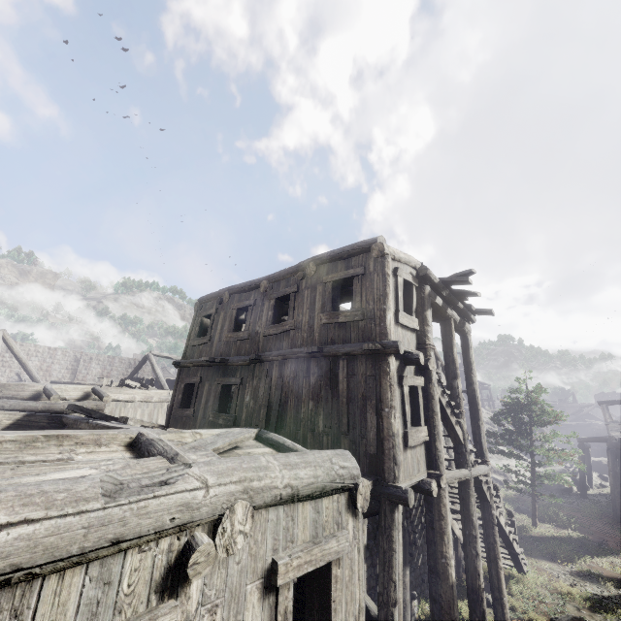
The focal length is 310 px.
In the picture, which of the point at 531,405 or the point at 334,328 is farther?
the point at 531,405

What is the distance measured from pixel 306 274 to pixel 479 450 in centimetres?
879

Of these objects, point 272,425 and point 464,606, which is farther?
point 464,606

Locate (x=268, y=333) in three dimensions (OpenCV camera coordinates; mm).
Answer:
(-1326, 717, 9758)

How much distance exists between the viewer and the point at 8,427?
21.7ft

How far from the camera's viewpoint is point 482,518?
10469 mm

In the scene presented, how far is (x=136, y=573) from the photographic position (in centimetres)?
229

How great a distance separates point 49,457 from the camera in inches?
134

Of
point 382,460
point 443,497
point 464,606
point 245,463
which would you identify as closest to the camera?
point 245,463

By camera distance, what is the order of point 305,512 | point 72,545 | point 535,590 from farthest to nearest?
point 535,590, point 305,512, point 72,545

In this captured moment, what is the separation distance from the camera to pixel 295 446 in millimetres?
5426

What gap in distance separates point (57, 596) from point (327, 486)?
272cm

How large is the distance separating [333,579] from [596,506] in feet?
95.6

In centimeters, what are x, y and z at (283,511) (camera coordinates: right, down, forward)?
(-29, 222, 343)

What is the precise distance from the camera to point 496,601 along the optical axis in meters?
9.62

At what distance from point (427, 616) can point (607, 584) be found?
944cm

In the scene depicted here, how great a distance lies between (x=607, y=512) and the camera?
22.6m

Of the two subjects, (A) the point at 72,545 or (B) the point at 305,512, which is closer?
(A) the point at 72,545

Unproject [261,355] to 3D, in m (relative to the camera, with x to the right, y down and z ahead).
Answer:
(-1.50, 1.38, 9.51)

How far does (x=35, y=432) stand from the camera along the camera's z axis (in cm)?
371

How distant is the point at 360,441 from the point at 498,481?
28.1 meters

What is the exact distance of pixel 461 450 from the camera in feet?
30.8

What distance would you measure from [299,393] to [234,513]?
5.36 m
